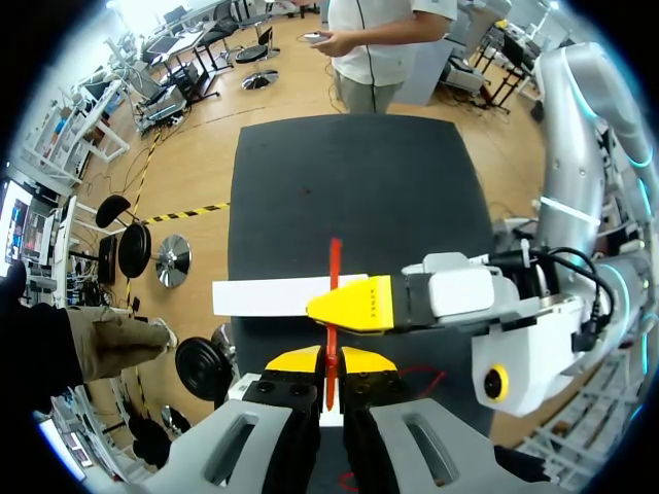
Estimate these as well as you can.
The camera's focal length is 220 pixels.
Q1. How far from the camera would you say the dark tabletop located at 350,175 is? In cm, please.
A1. around 50.8 centimetres

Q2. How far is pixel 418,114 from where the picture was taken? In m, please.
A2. around 1.472 metres

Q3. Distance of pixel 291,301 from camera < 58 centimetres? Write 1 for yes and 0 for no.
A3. 1

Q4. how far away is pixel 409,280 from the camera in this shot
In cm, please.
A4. around 10.5 centimetres

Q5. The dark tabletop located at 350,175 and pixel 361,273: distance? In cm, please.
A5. around 23.8 centimetres

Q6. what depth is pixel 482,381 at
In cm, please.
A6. around 11.0 centimetres

